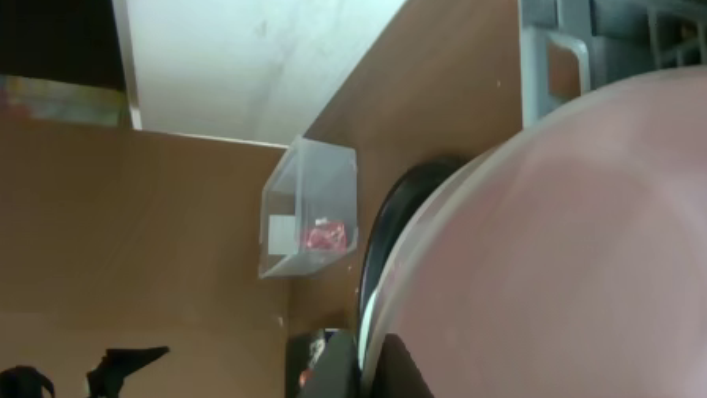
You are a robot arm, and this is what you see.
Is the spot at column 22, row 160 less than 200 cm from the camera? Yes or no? Yes.
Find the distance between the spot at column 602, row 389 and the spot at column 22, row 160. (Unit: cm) 122.8
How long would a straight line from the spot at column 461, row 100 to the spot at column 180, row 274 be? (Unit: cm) 81.8
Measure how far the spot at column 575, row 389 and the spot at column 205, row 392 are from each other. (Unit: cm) 109.3
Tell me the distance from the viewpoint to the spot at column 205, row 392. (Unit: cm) 109.5
